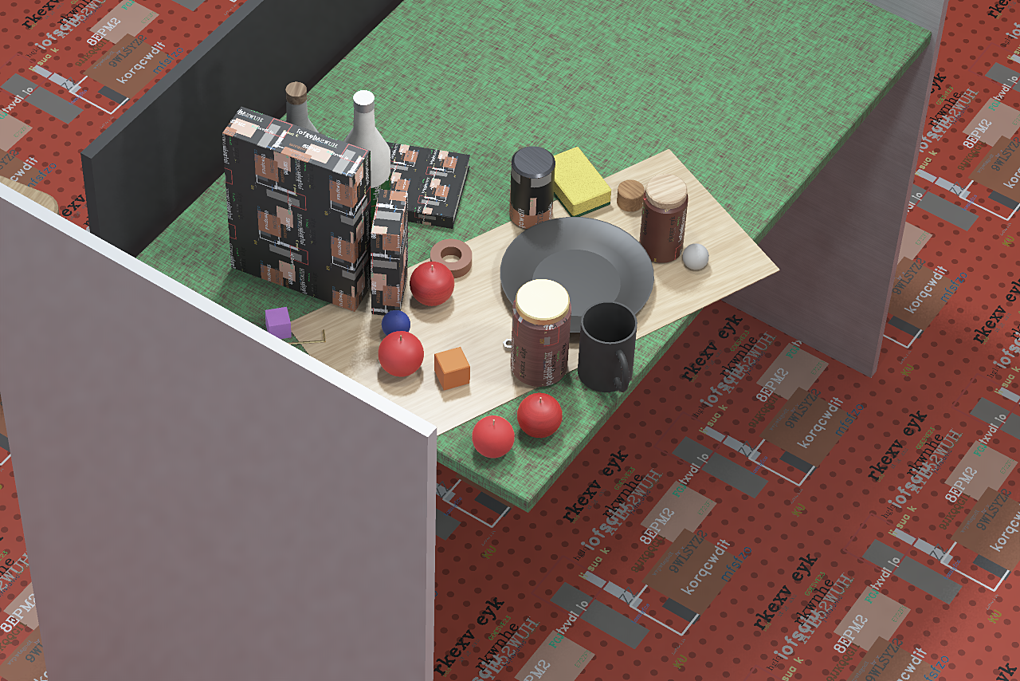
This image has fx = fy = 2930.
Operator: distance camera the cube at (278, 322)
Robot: The cube at (278, 322) is at a depth of 4.29 metres.
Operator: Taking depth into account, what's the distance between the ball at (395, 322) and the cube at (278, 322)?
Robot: distance from the ball at (395, 322) to the cube at (278, 322) is roughly 0.17 metres
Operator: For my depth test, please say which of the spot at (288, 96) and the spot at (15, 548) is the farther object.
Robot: Of the spot at (288, 96) and the spot at (15, 548), the one sitting further away is the spot at (15, 548).
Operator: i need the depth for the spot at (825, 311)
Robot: The camera sees the spot at (825, 311) at a depth of 5.39 metres.
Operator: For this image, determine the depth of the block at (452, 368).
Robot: In camera coordinates, the block at (452, 368) has a depth of 4.23 metres.
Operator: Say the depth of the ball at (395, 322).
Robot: The camera is separated from the ball at (395, 322) by 4.29 metres.
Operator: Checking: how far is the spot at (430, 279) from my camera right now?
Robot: The depth of the spot at (430, 279) is 4.32 metres.
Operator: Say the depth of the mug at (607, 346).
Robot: Measured from the camera, the mug at (607, 346) is 4.18 metres away.
